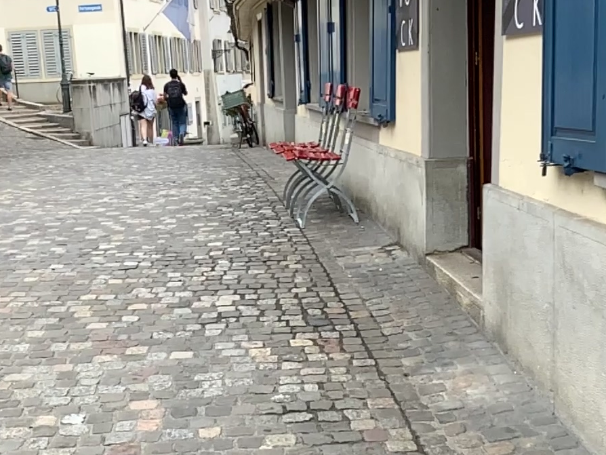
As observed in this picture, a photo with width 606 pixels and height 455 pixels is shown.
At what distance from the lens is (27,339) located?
4772 mm

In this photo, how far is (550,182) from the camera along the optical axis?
3509 mm

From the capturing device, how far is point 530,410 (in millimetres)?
3683

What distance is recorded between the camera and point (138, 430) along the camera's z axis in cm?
369

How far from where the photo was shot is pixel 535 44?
3703mm

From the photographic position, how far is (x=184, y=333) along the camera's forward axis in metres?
4.81

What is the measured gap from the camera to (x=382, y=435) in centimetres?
359
